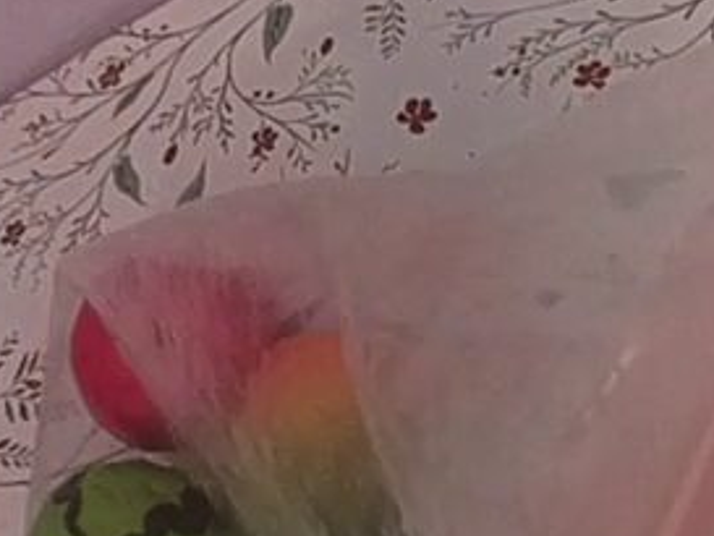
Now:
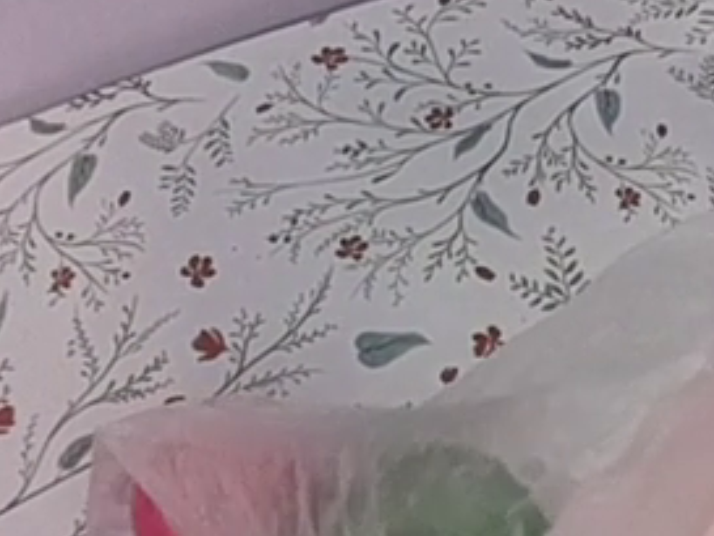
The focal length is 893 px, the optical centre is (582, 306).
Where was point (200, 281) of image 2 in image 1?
[419, 126]
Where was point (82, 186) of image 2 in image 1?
[278, 40]
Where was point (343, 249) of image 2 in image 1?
[582, 77]
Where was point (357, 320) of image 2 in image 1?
[604, 155]
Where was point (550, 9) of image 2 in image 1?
out of view
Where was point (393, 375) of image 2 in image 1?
[650, 215]
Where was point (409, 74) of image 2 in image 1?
out of view
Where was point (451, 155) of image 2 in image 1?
out of view
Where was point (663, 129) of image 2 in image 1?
out of view
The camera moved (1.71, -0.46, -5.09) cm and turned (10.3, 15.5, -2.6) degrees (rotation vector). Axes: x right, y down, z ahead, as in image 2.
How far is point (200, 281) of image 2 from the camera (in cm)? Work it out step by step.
Match in image 1: (419, 126)
Lens distortion: too large to triangulate
Depth ≈ 38.9 cm
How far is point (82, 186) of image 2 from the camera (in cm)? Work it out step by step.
Match in image 1: (278, 40)
Lens distortion: too large to triangulate
Depth ≈ 40.3 cm
